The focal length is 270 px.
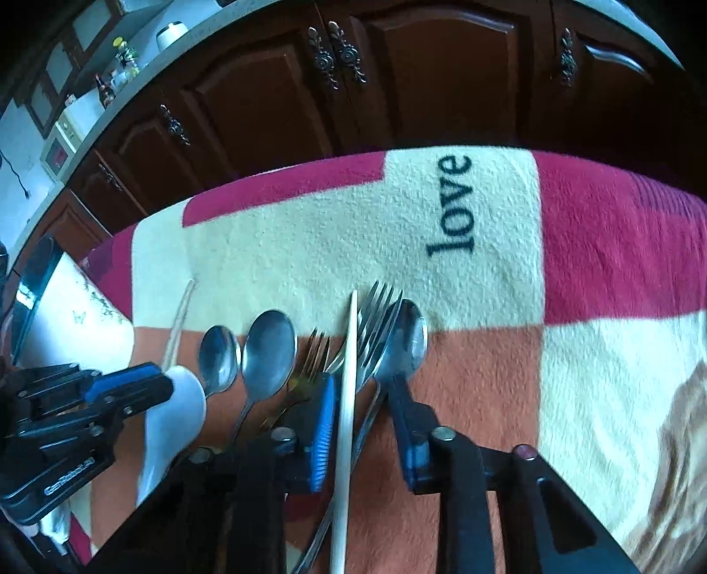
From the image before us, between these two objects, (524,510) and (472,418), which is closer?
(524,510)

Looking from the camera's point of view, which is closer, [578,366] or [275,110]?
[578,366]

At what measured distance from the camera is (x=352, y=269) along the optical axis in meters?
0.15

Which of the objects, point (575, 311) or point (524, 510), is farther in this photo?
point (575, 311)

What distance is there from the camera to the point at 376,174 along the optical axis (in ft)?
0.44

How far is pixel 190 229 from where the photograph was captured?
0.18 metres

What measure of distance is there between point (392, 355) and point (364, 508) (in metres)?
0.08

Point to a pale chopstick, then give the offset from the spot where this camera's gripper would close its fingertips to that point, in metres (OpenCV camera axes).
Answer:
(349,375), offset (-0.004, -0.008, -0.005)

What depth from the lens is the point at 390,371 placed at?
0.421 feet

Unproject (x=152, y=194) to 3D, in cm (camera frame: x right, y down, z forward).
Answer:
(-66.0, -38.9, 63.5)

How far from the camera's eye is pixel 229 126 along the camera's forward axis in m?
0.46

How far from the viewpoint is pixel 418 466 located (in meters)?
0.07

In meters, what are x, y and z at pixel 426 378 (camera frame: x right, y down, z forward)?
(0.034, 0.030, 0.125)

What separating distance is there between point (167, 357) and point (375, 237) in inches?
6.75

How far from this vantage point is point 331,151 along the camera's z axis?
51.2cm

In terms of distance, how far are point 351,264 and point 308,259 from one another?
2.6 cm

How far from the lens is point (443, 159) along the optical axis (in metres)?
0.12

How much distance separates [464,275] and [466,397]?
0.194 feet
